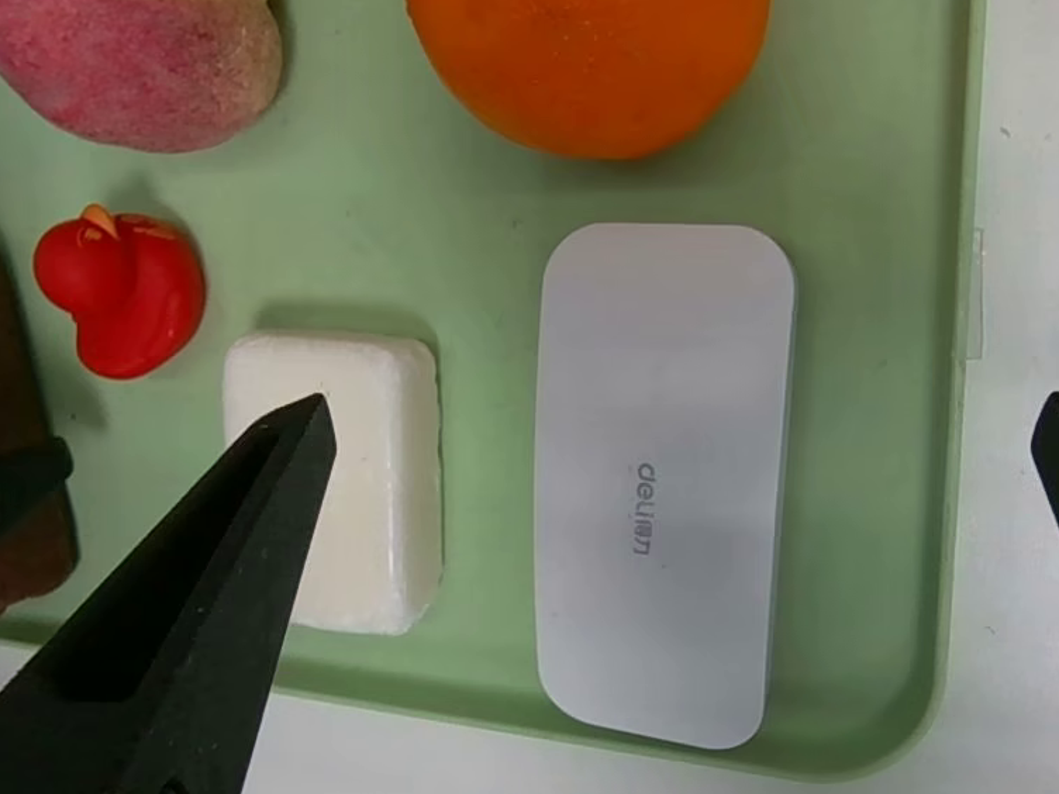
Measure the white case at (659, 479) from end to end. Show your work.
Real span: about 12.9 cm
Opposite edges: (647, 736), (672, 226)
Apparent span = sqrt((672 - 647)^2 + (736 - 226)^2) = 511 px
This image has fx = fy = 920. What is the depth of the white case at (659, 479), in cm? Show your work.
Distance from the camera = focal length * real span / apparent span = 920 * 12.9 / 511 = 23.2 cm
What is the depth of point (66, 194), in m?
0.305
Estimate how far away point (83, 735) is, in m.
0.073
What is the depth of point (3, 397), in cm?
30.6
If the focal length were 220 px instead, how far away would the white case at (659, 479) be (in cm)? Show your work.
Distance from the camera = focal length * real span / apparent span = 220 * 12.9 / 511 = 5.6 cm
